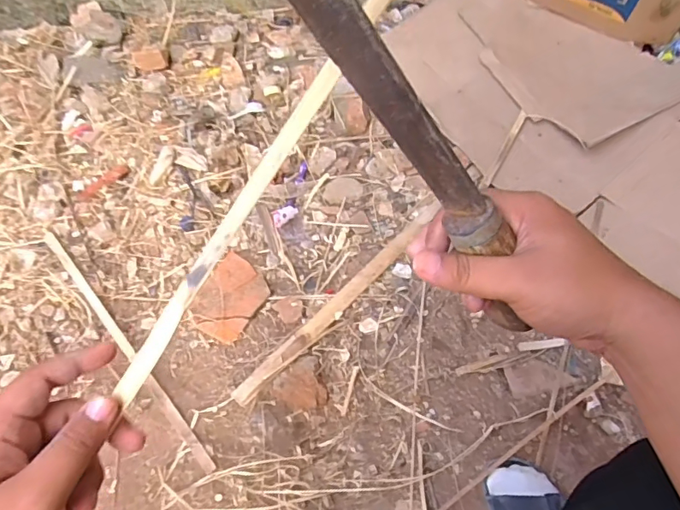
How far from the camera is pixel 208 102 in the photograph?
1.143m

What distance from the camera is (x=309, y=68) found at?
112.3cm

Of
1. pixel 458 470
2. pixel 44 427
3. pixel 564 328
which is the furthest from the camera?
pixel 458 470

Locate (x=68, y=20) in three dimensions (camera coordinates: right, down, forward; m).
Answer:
(-0.723, -0.627, 1.364)

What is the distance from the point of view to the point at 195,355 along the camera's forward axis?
87.1 cm

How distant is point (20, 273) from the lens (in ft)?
3.163

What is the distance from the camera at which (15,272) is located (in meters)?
0.963

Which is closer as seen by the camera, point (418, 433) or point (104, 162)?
point (418, 433)

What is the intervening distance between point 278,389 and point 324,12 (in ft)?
3.436

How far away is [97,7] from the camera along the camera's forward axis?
1.358 m

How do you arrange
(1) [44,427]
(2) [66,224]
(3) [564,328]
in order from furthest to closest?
(2) [66,224]
(1) [44,427]
(3) [564,328]

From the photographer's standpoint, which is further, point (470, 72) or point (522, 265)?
point (470, 72)

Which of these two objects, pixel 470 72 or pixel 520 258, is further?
pixel 470 72

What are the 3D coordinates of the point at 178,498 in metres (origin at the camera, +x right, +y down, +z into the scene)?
(-0.236, 0.357, 0.737)

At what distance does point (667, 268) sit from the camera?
853mm

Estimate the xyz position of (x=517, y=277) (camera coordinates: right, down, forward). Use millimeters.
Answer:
(98, 12, 265)

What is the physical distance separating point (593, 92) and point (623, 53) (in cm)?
13.2

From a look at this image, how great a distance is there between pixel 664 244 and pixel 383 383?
566mm

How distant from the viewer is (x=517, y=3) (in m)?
1.124

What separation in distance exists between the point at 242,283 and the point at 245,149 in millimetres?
309

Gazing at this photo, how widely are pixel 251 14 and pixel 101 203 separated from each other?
2.275ft

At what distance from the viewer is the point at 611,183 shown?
0.910 meters

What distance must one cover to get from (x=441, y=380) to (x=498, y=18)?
843 mm
